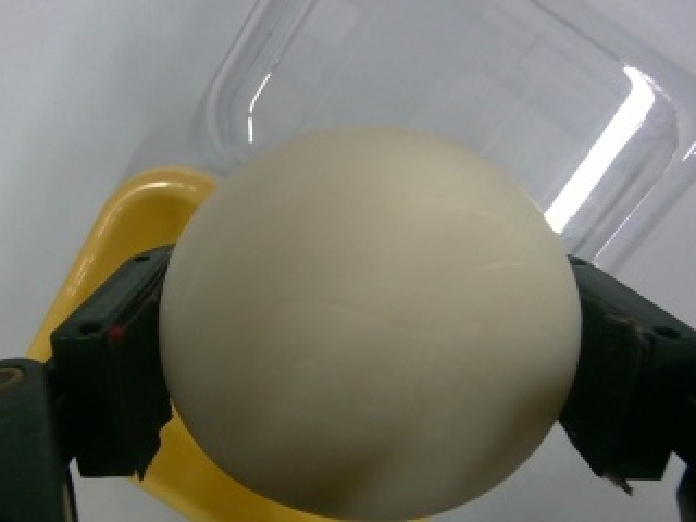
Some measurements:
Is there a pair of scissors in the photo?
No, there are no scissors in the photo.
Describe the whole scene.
A large, smooth, cream-white round object sits between two black gripper jaws. Behind it are a yellow tray and a clear plastic container, both on a plain pale surface.
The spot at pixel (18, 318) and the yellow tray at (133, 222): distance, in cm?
Roughly 8.6 centimetres in a straight line.
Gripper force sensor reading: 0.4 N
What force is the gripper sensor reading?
The gripper force sensor reads 0.4 N.
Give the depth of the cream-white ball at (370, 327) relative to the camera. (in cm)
It's 6.8 centimetres away.
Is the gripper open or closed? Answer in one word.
Open
